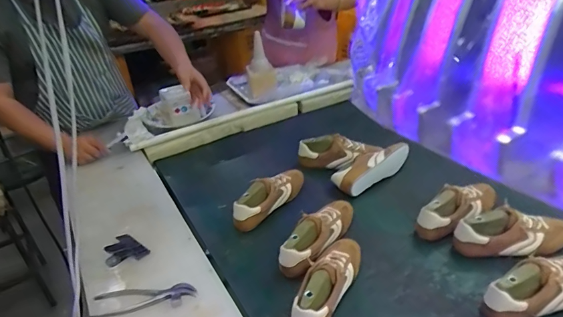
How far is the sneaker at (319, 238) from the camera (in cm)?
89.9
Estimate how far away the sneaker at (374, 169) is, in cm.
110.4
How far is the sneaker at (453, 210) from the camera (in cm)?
93.7
